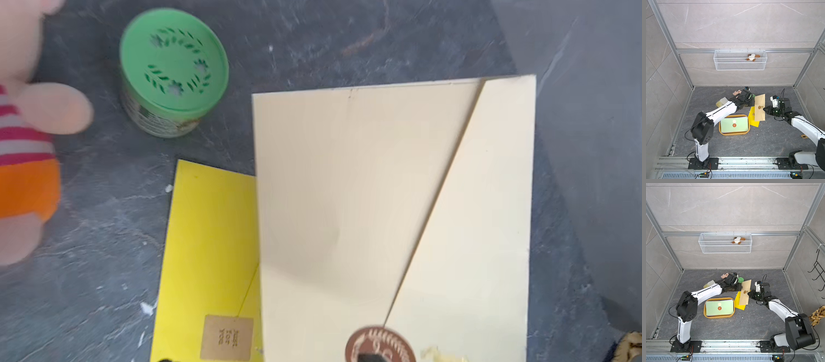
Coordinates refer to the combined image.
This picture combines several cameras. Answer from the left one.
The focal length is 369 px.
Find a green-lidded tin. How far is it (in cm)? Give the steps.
Pixel: (175, 67)
Endpoints: (119, 73), (229, 70)
Size in the image = sqrt((229 - 119)**2 + (73 - 70)**2) = 110 px
True size ~ 7.0 cm
Distance from the camera = focal length * true size / size in the image = 369 * 7.0 / 110 = 23.5 cm
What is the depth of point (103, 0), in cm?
28.2
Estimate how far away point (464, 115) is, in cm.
13.9
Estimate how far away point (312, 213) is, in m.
0.139
